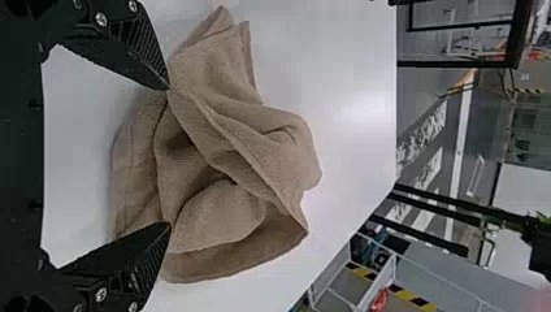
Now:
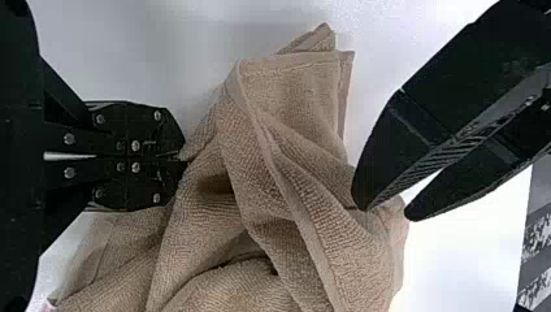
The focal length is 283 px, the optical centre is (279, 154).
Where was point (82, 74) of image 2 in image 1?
[61, 63]
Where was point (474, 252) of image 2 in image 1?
[362, 148]
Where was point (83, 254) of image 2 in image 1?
[95, 189]
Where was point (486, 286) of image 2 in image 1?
[374, 170]
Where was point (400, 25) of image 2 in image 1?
out of view
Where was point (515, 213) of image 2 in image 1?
[387, 116]
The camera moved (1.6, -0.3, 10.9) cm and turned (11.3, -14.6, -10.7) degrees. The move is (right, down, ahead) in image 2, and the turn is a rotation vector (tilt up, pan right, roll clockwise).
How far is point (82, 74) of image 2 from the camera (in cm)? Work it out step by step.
Same point in image 1: (61, 63)
Lens distortion: small
Without the rotation = (61, 63) rotated by (-11.3, 14.6, 10.7) degrees = (177, 104)
Parallax in x = 177 - 82 = 95 px
Pixels from centre = 177 - 279 = -102 px
Depth = (focal length · move right - pixels from centre · move ahead) / parallax = (283 · 1.6 - (-102) · 10.9) / 95 = (452.8 - (-1111.8)) / 95 = 1564.6 / 95 = 16.5 cm
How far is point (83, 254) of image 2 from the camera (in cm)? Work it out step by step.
Same point in image 1: (95, 189)
Lens distortion: small
Without the rotation = (95, 189) rotated by (-11.3, 14.6, 10.7) degrees = (173, 214)
Parallax in x = 173 - 83 = 90 px
Pixels from centre = 173 - 279 = -106 px
Depth = (focal length · move right - pixels from centre · move ahead) / parallax = (283 · 1.6 - (-106) · 10.9) / 90 = (452.8 - (-1155.4)) / 90 = 1608.2 / 90 = 17.9 cm
